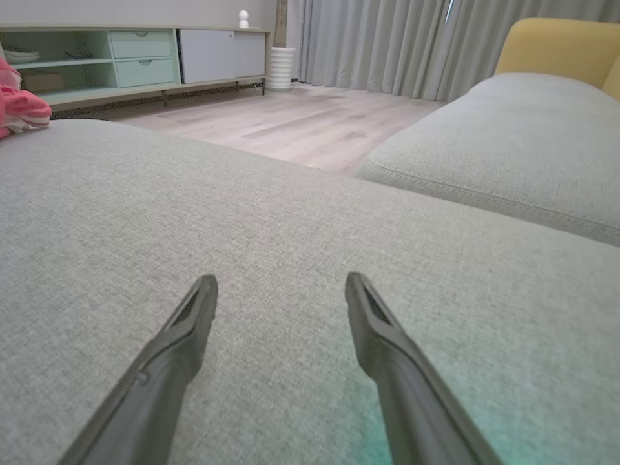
Operator: Camera distance of the low cabinet at pixel (120, 59) in centimetres? Leave out the unit.
Robot: 177
Operator: The spot at pixel (40, 150) closer than the spot at pixel (289, 281)? True or false?
Robot: false
Operator: Which is nearest the camera out of the spot at pixel (241, 231) and the spot at pixel (539, 161)?
Robot: spot at pixel (241, 231)
Operator: depth from camera for the spot at pixel (269, 316)
Answer in centimetres. Leave out the unit.
Robot: 12
Operator: distance the low cabinet at pixel (120, 59) and the spot at pixel (539, 161)
Answer in centimetres. Leave out the unit.
Robot: 212
Operator: How far back from the lens is the spot at pixel (331, 55) in centimetres? Leave out the unit.
Robot: 361
Operator: Range to the spot at pixel (255, 186) in centimetres? Leave out the unit.
Robot: 23
Operator: Distance between the spot at pixel (40, 150) and the spot at pixel (331, 55) please
Answer in centimetres. Leave out the unit.
Robot: 384
